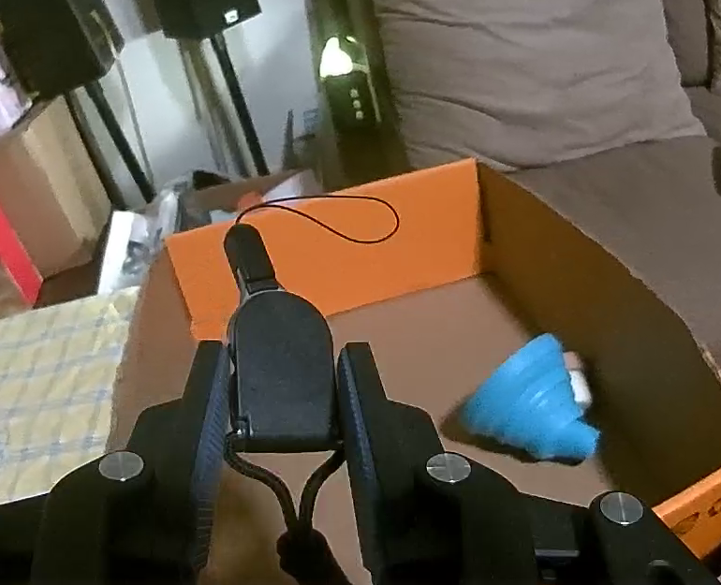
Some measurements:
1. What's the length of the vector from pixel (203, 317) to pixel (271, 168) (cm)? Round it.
The distance of pixel (203, 317) from pixel (271, 168) is about 91 centimetres.
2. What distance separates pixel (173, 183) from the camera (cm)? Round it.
In camera coordinates, pixel (173, 183) has a depth of 88 centimetres.
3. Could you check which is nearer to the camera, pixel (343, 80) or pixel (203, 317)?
Comparing how far pixel (343, 80) and pixel (203, 317) are from the camera, the nearer is pixel (203, 317).
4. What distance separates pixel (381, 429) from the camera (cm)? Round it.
The camera is separated from pixel (381, 429) by 10 centimetres.
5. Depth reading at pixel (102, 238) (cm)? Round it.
From the look of it, pixel (102, 238) is 98 centimetres from the camera.
